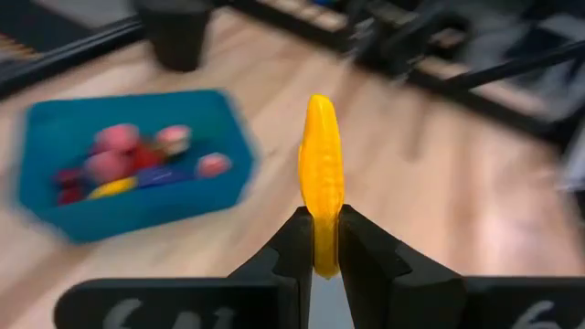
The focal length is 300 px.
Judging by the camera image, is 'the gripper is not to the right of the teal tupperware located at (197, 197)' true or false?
false
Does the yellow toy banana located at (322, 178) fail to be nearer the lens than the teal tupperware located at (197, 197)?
no
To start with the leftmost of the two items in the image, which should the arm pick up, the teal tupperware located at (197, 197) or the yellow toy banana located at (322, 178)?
the teal tupperware
